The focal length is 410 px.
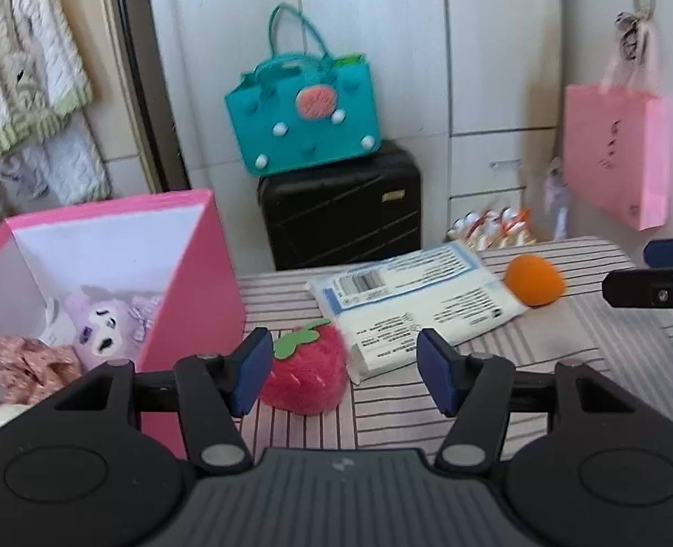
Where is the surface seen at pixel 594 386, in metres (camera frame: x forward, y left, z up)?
(0.074, -0.056, -0.026)

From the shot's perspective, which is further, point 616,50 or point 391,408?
point 616,50

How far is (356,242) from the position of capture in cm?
87.1

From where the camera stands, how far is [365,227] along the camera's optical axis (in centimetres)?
85.6

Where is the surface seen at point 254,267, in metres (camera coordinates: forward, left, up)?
(1.156, 0.235, 0.016)

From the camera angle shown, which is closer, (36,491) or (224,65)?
(36,491)

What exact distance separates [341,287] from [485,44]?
2.807 ft

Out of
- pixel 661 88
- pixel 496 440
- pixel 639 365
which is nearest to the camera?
pixel 496 440

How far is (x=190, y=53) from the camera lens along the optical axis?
0.79m

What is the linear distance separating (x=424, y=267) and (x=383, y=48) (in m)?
0.73

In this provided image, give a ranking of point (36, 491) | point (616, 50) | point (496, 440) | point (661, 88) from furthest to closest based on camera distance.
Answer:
point (616, 50) > point (661, 88) > point (496, 440) > point (36, 491)

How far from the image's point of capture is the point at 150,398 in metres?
0.08

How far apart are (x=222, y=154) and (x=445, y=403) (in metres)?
0.96

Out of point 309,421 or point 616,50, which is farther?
point 616,50

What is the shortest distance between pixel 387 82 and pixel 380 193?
0.29 m

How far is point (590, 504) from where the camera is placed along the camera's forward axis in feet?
0.14

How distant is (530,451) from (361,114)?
0.78 m

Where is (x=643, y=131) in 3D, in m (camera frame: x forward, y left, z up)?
(0.549, -0.550, 0.241)

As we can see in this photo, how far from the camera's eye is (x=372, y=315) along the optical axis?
27.4 cm

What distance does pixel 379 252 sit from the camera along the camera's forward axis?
0.90 metres

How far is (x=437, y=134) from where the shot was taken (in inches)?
38.28

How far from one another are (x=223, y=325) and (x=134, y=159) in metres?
0.99

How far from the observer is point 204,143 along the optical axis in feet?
3.04
